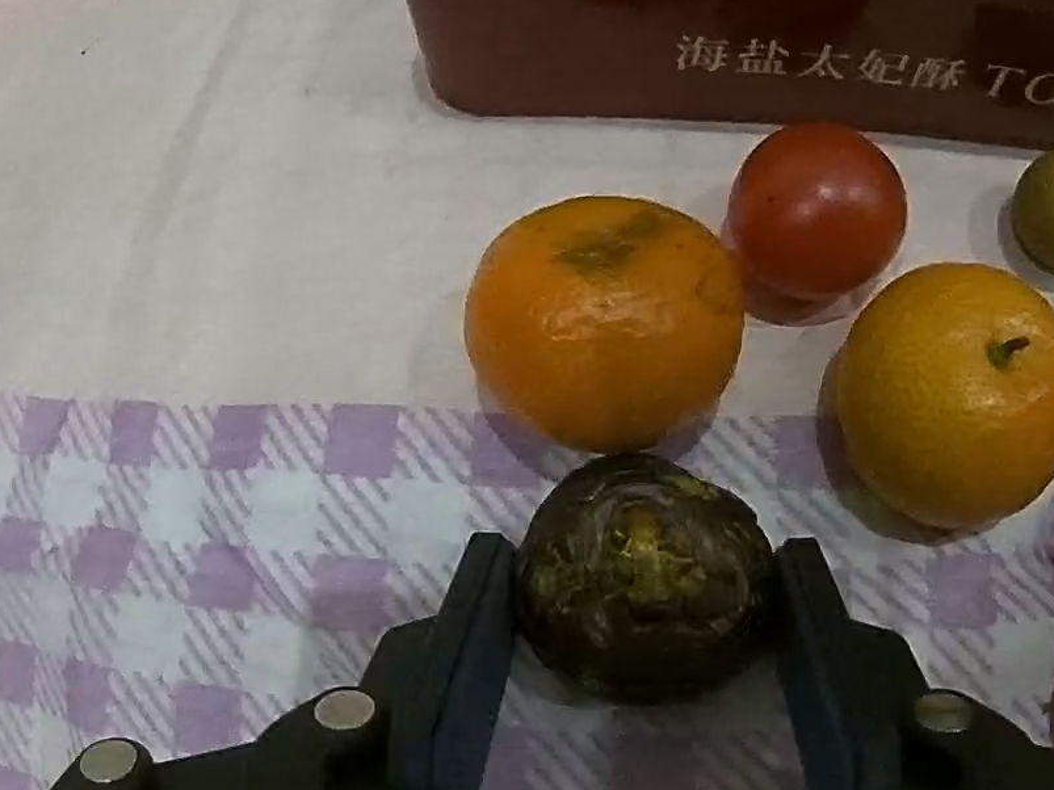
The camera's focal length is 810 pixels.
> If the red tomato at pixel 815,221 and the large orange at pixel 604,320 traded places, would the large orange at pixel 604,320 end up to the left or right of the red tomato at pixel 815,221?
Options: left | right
right
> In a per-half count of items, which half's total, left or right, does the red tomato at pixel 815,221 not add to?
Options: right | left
left
